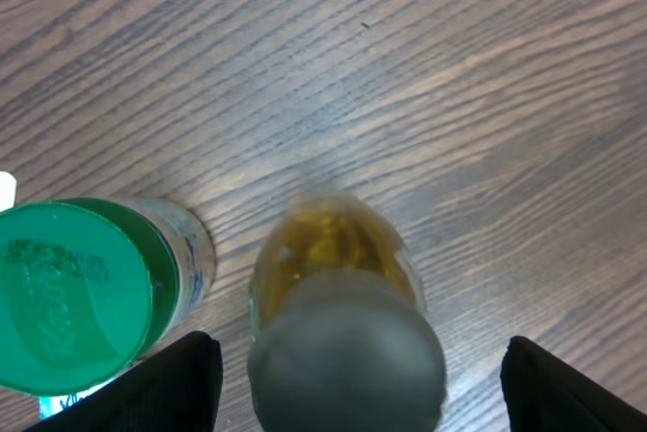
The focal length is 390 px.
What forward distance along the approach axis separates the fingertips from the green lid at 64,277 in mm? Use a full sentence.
The forward distance from the fingertips along the tool axis to the green lid at 64,277 is 35 millimeters.
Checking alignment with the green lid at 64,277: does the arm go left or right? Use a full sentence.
Aligning the TCP with the green lid at 64,277 requires a shift to the left.
